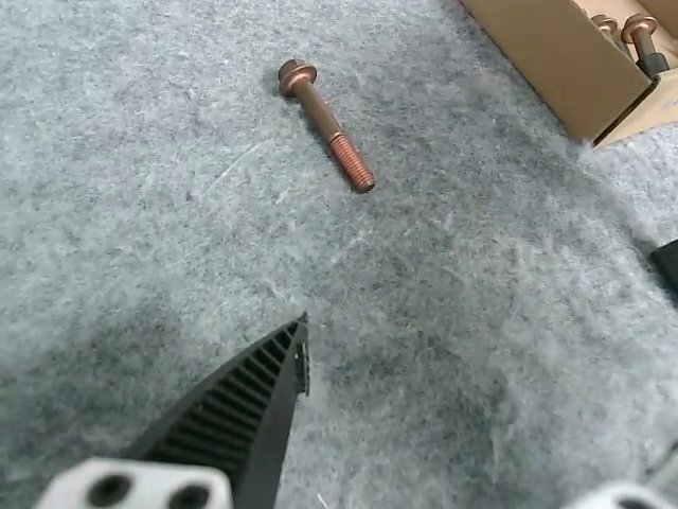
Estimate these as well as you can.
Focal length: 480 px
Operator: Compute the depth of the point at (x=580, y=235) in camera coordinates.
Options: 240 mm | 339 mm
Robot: 240 mm
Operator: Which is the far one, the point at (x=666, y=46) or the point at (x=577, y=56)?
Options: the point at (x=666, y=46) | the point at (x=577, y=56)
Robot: the point at (x=666, y=46)
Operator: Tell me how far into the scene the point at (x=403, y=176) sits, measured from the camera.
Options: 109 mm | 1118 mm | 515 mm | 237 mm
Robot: 237 mm
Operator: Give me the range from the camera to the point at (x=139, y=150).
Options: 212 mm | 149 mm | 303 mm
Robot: 212 mm
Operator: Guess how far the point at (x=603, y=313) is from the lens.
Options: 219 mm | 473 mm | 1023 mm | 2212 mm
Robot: 219 mm
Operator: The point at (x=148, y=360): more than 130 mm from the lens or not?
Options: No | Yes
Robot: Yes
